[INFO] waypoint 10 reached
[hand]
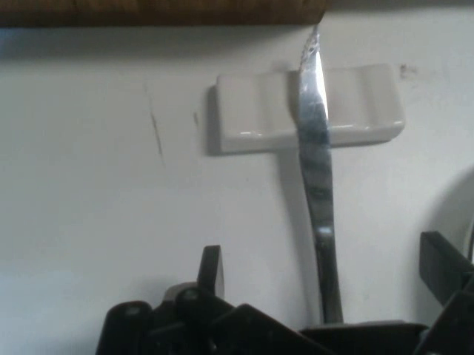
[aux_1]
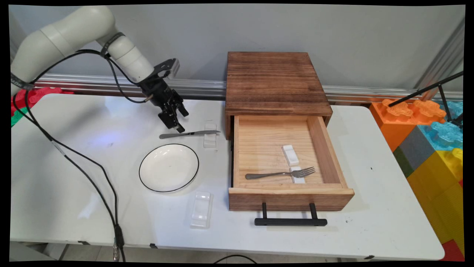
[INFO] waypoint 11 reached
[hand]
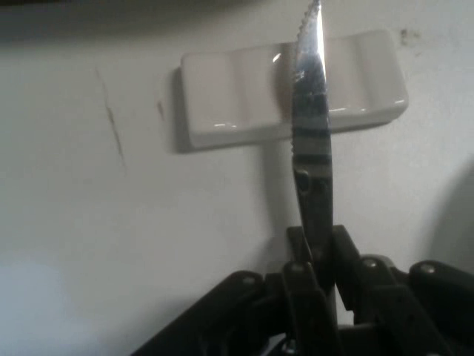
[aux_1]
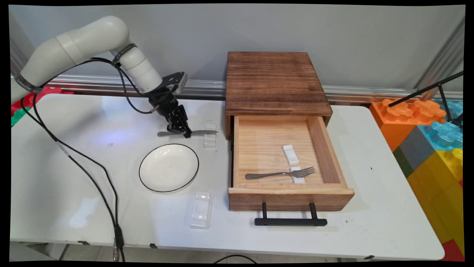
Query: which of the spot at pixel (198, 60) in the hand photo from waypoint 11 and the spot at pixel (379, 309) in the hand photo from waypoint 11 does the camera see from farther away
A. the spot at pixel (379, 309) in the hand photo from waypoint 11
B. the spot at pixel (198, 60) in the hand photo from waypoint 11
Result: B
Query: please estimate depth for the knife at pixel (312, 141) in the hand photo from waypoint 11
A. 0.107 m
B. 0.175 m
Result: B
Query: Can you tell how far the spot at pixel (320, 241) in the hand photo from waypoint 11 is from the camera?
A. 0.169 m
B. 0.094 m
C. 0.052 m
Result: A
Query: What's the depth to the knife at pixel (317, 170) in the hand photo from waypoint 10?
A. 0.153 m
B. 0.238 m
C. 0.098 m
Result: B
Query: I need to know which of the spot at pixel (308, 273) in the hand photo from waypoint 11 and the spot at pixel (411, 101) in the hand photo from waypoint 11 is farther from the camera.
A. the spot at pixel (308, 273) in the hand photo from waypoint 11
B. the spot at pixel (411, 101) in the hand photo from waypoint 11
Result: B
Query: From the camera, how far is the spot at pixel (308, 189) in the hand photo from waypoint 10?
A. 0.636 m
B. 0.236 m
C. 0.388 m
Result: B
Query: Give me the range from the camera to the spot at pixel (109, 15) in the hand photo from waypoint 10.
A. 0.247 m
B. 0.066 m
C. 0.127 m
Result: A
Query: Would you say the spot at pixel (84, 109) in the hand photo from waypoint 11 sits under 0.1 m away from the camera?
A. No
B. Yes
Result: A
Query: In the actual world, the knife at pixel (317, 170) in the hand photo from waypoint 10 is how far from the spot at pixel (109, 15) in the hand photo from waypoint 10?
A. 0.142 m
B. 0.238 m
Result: A
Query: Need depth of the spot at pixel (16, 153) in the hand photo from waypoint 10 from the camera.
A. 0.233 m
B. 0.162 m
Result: A
